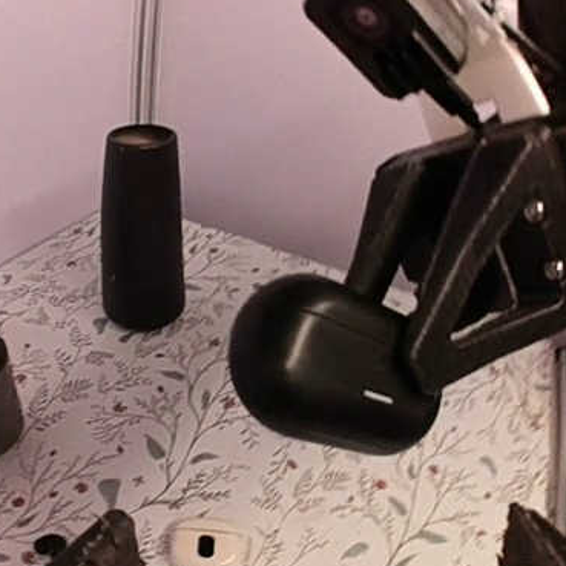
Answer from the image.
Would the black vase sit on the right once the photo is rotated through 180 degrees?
Yes.
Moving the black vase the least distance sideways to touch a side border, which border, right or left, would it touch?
Left.
